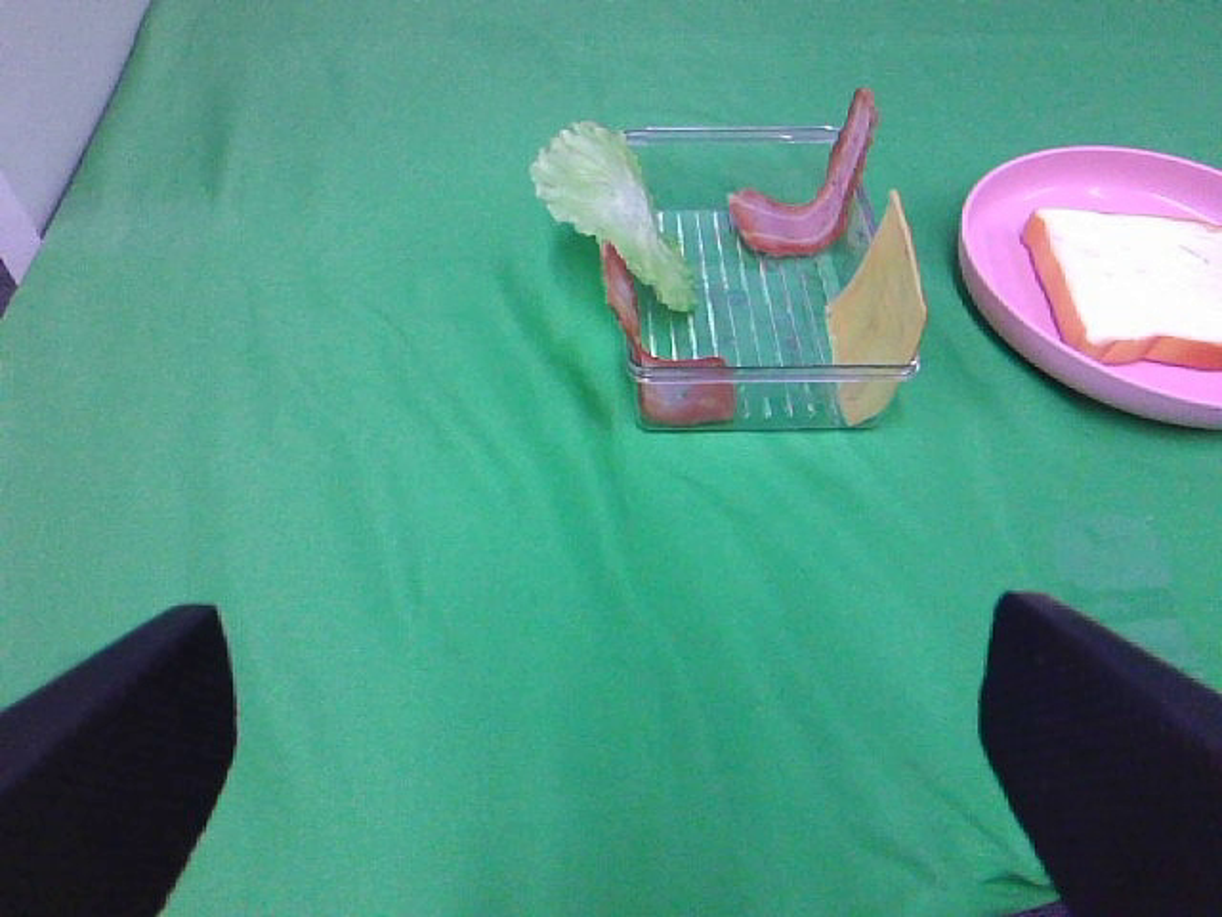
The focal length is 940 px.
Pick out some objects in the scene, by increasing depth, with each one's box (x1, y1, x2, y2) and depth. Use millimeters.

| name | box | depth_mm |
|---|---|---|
| red bacon strip | [601, 243, 735, 426] | 443 |
| yellow cheese slice | [827, 189, 928, 426] | 461 |
| bread slice | [1022, 208, 1222, 369] | 487 |
| green lettuce leaf | [529, 120, 695, 311] | 488 |
| clear plastic basket | [626, 126, 918, 430] | 511 |
| pink plate | [959, 145, 1222, 428] | 529 |
| red bacon strip | [729, 88, 878, 256] | 544 |

